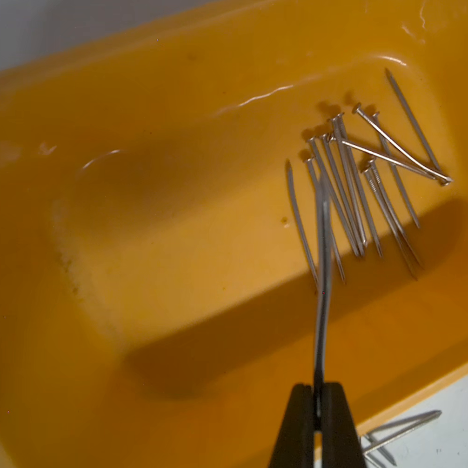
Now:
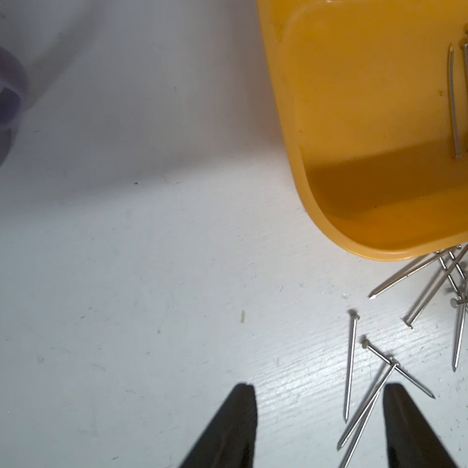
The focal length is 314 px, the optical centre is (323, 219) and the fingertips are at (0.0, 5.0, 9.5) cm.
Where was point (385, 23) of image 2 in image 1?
[196, 156]
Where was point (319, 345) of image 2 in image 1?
out of view
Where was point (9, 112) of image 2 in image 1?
out of view
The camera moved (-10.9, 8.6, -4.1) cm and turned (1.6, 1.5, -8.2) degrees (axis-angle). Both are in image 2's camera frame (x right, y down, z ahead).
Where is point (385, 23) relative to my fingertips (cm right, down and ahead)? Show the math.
Same point in image 1: (196, 156)
Lens distortion: small
With the camera's turn undone = (196, 156) rotated by (-1.6, -1.5, 8.2) degrees = (197, 146)
Parallax in x = 197 − 385 = -188 px
Pixels from centre = 197 − 323 = -126 px
Depth = (focal length × move right − pixels from centre × move ahead) ÷ parallax = (314 × (-10.9) − (-126) × (-4.1)) ÷ (-188) = (-3422.6 − 516.6) ÷ (-188) = -3939.2 ÷ (-188) = 21.0 cm
Right of the camera ≈ 4.2 cm
Down from the camera ≈ -12.3 cm
Offset = (right, down, depth) − fingertips = (4.2, -12.3, 21.0) − (0.0, 5.0, 9.5) = (4.2, -17.3, 11.5) cm
Between the fingers? no
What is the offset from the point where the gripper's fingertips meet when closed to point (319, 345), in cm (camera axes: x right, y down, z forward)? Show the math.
Same point in image 1: out of view, so can't triangulate
Depth ≈ 21.9 cm
Right of the camera ≈ -0.3 cm
Down from the camera ≈ 8.3 cm
Offset = (right, down, depth) − fingertips = (-0.3, 8.3, 21.9) − (0.0, 5.0, 9.5) = (-0.3, 3.3, 12.4) cm
Between the fingers? no
